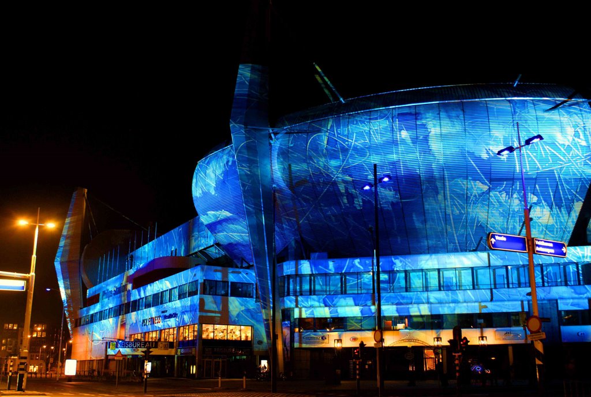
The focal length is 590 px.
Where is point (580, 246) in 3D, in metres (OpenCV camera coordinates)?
(23.36, 3.90, 47.97)

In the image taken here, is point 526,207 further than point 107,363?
No

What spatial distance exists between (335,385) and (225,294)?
2186 centimetres

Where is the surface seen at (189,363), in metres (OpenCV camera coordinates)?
(-10.24, 15.85, 56.38)

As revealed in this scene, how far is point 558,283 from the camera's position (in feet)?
153

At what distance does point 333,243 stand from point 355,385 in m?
19.4

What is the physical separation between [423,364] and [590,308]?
13789 mm

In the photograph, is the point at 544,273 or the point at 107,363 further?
the point at 107,363

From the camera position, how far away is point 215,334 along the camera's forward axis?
55219 mm

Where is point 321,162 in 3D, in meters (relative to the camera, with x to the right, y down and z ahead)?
(2.24, -3.15, 51.12)

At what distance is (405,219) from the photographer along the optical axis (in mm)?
51531

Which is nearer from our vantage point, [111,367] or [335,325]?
[335,325]

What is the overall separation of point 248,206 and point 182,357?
1934cm

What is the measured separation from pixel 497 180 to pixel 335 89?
15.6 meters

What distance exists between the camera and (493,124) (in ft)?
156

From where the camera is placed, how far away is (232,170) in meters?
57.1

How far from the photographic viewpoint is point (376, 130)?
1938 inches

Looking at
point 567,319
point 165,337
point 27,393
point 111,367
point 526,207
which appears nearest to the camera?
point 526,207

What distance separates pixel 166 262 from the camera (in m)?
66.2

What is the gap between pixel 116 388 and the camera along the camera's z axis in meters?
36.9

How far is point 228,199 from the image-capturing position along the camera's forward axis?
194ft

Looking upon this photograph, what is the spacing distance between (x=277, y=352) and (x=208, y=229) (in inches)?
877

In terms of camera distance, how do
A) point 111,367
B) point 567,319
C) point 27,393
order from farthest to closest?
1. point 111,367
2. point 567,319
3. point 27,393
